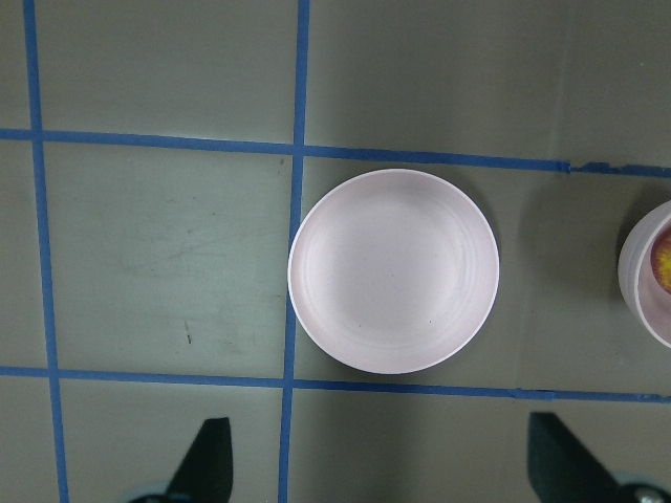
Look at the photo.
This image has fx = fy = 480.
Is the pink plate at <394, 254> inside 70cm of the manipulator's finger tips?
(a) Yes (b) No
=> a
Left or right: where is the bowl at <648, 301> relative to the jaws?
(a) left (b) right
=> b
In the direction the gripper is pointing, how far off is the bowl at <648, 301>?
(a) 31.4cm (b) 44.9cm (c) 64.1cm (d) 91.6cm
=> a
